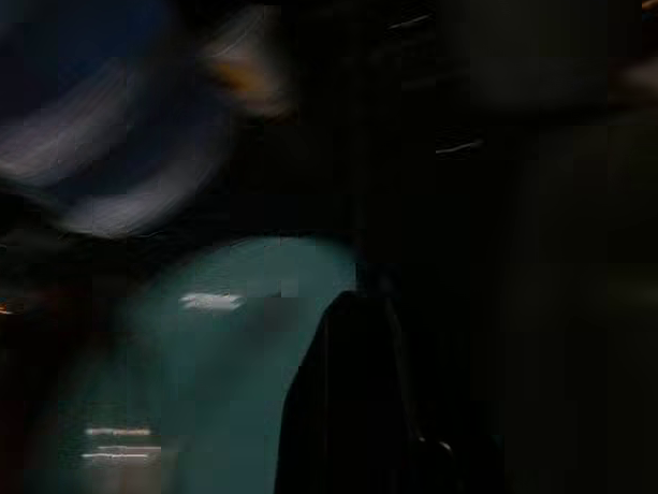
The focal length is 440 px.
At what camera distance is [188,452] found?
0.212 metres

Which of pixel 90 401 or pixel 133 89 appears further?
pixel 133 89

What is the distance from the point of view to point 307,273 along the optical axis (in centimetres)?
23.9

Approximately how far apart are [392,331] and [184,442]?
17.8 centimetres

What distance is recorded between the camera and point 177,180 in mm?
422

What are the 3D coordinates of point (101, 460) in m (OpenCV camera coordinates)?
(-0.122, 0.114, 0.234)

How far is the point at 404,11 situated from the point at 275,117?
0.513ft

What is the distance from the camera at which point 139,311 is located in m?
0.286

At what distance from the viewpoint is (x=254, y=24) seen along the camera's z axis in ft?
1.295

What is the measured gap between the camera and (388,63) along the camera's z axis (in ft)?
1.266

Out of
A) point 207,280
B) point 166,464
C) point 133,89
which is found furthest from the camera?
point 133,89

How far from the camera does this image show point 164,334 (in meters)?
0.266

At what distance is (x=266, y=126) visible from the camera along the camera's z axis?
44.0cm

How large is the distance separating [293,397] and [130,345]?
23.7 centimetres

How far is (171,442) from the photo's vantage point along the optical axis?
0.723 feet

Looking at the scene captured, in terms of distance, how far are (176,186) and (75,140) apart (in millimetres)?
92

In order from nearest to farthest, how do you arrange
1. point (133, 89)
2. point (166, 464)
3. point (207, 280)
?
point (166, 464) → point (207, 280) → point (133, 89)

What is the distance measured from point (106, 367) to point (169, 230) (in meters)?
0.160

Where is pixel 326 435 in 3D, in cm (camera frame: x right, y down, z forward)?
(0.0, 2.9, 6.6)

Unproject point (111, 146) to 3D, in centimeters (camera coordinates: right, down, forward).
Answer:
(-19.7, -9.1, 38.9)

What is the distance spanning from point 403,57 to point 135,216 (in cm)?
29.4

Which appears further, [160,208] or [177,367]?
[160,208]

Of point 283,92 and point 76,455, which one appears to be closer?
point 76,455
